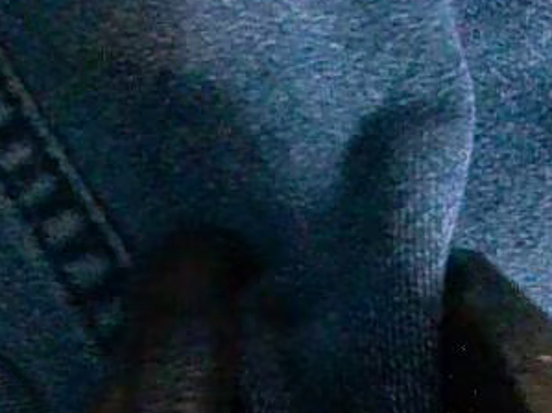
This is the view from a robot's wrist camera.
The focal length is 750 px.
Depth check: is point column 445, row 109 in front of point column 119, row 408 from the camera's point of view?
no
What's the spatial distance between point column 399, row 393 and point column 159, row 205? Don't use digits.
four centimetres
What is the distance between point column 39, row 290 and point column 119, row 408, measured point to point? Don't use digits.
four centimetres
